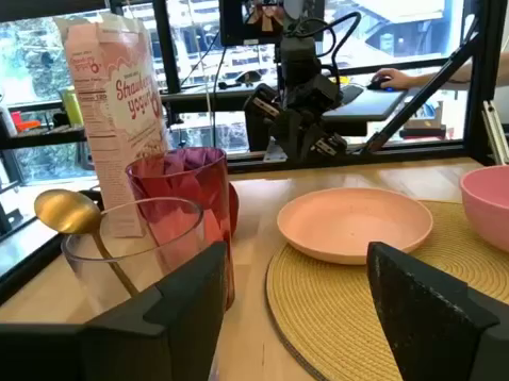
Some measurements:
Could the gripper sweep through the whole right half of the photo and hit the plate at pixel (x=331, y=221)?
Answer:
Yes.
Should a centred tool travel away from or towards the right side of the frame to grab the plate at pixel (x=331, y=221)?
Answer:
Towards.
